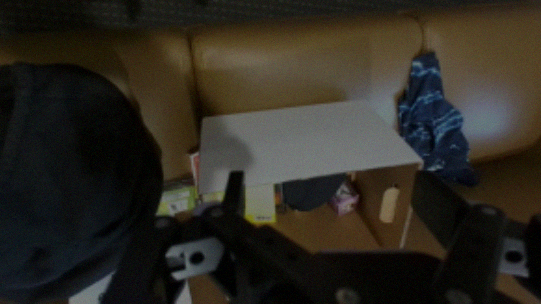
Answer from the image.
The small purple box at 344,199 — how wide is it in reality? Maybe 77 millimeters.
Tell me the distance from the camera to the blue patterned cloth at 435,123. It's about 880 millimeters away.
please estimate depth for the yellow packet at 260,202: The depth is 762 millimeters.
